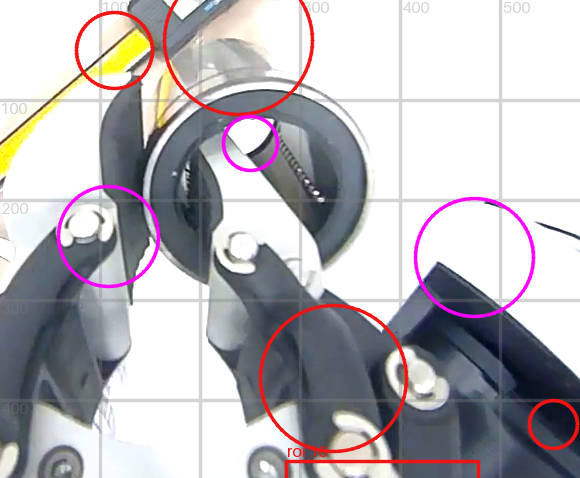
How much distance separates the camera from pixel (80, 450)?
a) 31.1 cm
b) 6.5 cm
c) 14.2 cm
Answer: b)
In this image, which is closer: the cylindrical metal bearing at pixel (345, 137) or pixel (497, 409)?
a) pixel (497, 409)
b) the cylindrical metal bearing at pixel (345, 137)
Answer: b)
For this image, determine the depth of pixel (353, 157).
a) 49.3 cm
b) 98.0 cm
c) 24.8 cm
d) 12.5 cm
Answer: d)
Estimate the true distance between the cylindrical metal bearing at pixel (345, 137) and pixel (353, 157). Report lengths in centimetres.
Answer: 0.5 cm.
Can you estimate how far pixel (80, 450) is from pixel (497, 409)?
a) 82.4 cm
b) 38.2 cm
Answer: a)
